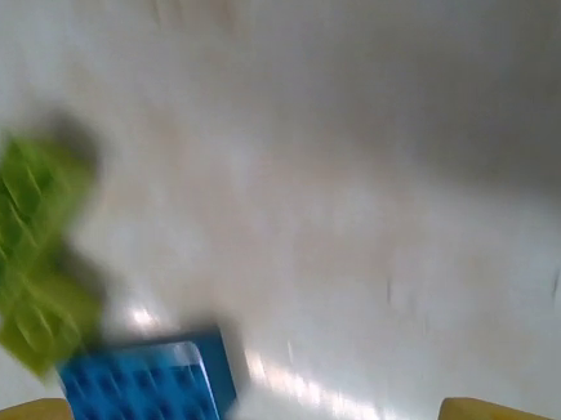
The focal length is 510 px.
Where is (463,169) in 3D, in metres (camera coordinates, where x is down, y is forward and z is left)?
(-0.013, 0.169, -0.059)

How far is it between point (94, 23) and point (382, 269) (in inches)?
5.63

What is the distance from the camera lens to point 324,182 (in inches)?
7.10

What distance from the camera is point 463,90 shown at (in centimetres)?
16.7

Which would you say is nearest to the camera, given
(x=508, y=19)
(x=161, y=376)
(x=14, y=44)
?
(x=508, y=19)

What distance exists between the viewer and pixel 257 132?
0.184 meters

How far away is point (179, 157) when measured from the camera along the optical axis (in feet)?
0.631

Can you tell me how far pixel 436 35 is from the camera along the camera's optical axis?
0.167m

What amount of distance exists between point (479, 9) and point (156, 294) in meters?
0.152

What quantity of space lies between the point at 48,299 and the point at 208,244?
0.212ft

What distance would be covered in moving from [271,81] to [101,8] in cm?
7.4

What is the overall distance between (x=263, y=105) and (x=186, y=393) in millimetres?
108

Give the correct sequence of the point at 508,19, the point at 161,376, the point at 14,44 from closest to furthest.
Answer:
1. the point at 508,19
2. the point at 161,376
3. the point at 14,44

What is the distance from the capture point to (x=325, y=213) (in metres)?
0.181

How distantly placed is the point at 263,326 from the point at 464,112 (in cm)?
10.3

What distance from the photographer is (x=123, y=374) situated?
0.186m

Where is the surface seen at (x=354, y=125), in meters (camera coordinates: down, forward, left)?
(-0.029, 0.176, -0.025)

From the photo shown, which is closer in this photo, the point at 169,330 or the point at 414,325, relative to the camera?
the point at 414,325

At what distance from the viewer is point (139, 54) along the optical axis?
19.2 cm

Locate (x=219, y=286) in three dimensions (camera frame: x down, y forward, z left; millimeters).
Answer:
(30, 194, 23)

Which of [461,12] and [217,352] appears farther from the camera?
[217,352]

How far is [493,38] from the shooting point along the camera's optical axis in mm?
164
